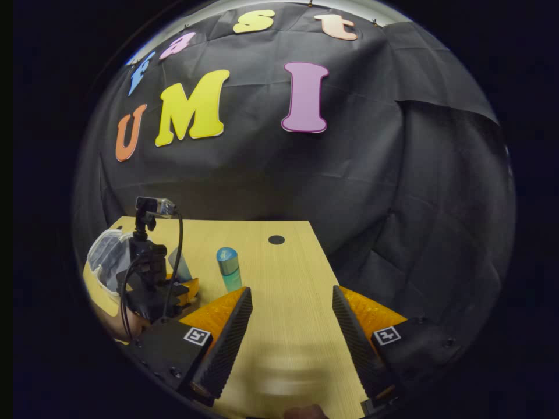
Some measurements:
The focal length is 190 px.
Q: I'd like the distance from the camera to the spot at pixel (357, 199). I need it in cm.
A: 79.4 cm
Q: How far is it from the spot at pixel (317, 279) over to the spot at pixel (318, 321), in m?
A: 0.156 m
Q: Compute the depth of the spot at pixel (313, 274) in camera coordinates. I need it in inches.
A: 19.7 in
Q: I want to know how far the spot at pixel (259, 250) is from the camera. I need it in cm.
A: 60.9 cm
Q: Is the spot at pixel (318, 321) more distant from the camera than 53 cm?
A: no
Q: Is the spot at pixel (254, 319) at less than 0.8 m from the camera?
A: yes
